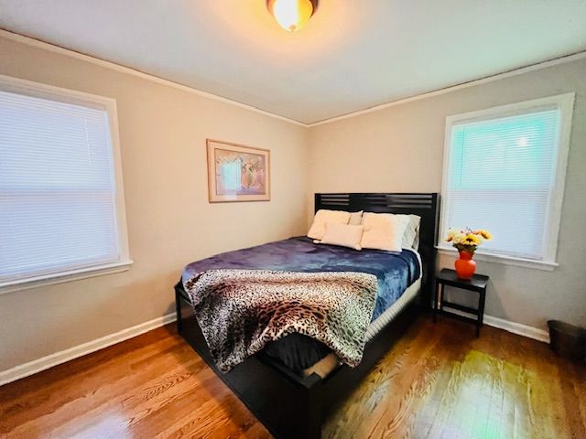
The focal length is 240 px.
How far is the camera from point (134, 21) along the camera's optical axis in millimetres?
1547

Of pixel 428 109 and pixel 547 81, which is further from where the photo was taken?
pixel 428 109

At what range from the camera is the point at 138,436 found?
1.34 m

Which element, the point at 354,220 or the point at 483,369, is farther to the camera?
the point at 354,220

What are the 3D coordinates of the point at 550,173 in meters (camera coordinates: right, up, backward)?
(2.22, 0.40, -2.08)

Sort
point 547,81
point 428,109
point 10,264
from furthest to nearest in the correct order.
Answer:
1. point 428,109
2. point 547,81
3. point 10,264

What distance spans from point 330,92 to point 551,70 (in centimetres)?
187

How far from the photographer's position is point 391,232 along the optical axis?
258 centimetres

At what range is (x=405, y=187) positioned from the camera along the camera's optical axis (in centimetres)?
296

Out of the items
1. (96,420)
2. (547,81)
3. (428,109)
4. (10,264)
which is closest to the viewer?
(96,420)

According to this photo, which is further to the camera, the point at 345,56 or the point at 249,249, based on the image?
the point at 249,249

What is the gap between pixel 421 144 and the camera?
280 centimetres

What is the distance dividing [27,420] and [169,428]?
0.89 metres

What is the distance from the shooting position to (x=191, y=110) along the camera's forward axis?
2.56m

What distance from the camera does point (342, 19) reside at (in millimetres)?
1536

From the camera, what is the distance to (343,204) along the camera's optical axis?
11.4 feet

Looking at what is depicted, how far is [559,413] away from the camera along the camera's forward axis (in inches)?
57.2

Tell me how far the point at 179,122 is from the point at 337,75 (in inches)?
64.1

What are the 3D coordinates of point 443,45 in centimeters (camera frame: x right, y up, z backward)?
(112, 130, -180)

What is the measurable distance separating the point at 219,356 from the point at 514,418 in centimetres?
180

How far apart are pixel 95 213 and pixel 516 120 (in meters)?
3.84

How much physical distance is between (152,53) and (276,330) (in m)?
2.24

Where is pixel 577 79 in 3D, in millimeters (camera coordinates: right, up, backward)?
(2283, 1128, -1942)
